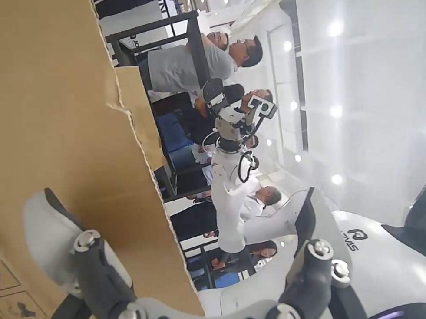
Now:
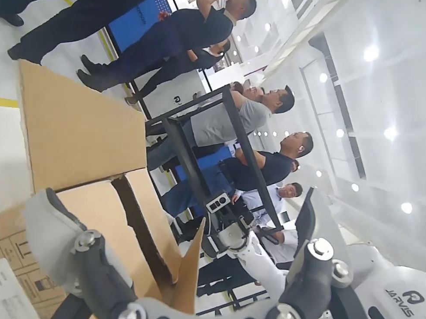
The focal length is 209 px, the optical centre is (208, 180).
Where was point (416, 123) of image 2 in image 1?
[359, 105]
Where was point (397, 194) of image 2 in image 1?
[333, 168]
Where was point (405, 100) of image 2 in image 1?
[355, 81]
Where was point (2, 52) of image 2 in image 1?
out of view
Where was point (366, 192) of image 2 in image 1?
[306, 164]
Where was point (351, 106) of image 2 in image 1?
[308, 80]
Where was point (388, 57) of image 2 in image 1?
[349, 36]
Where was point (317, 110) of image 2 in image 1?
[276, 78]
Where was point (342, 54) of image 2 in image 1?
[309, 24]
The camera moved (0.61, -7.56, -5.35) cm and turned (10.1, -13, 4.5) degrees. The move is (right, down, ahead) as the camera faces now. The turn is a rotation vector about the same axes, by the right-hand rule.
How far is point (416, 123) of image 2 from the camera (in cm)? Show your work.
Same point in image 1: (359, 105)
Lens distortion: too large to triangulate
Depth ~ 356.3 cm
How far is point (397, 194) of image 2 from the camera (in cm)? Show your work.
Same point in image 1: (333, 168)
Lens distortion: too large to triangulate
Depth ~ 434.2 cm
